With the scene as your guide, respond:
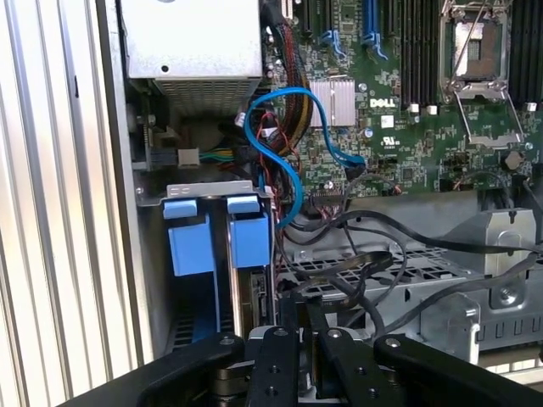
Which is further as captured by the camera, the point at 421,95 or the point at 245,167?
the point at 421,95

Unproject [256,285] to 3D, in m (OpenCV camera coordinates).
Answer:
(-0.008, 0.044, 0.192)

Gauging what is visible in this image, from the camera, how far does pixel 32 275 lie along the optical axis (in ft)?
0.978

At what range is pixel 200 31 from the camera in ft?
0.508

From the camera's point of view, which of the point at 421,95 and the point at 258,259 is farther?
the point at 421,95

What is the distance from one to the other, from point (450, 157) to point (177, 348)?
0.319m

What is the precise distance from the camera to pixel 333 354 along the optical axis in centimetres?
9.5

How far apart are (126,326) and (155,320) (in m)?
0.138

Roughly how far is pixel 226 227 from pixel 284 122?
11.1 centimetres

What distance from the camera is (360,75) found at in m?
0.320

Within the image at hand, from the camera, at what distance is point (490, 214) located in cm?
27.8

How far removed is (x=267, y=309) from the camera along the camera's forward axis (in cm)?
19.6

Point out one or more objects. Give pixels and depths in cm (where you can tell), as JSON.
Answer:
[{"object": "green motherboard", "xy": [400, 128], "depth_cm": 33.6}, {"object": "flat metallic disk", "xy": [253, 298], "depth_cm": 19.3}, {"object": "light blue thin cable", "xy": [294, 179]}]

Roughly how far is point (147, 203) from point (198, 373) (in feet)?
0.326

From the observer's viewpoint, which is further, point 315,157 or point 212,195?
point 315,157

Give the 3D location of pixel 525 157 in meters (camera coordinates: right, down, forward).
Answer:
(0.281, -0.056, 0.367)

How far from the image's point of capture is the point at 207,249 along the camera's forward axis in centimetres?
17.9

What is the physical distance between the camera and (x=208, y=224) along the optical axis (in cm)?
17.9
